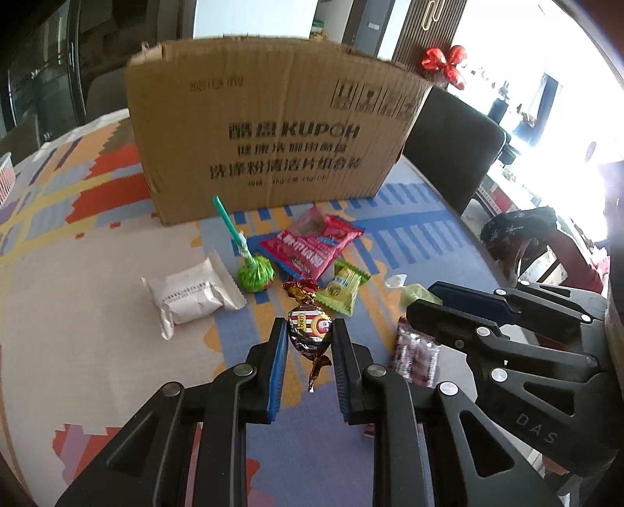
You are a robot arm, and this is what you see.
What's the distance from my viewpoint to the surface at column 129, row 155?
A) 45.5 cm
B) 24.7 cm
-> B)
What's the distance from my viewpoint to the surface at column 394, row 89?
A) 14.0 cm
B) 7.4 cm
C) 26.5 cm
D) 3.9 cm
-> A)
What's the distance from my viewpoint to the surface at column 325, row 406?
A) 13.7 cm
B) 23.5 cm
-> A)
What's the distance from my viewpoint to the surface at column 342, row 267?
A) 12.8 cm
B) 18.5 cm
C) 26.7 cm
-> B)
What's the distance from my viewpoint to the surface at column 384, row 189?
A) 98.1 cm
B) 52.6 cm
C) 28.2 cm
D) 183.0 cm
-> C)
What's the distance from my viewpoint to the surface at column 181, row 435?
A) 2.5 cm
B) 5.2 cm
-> B)
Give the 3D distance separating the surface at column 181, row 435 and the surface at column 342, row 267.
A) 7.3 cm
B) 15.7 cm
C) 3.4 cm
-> B)
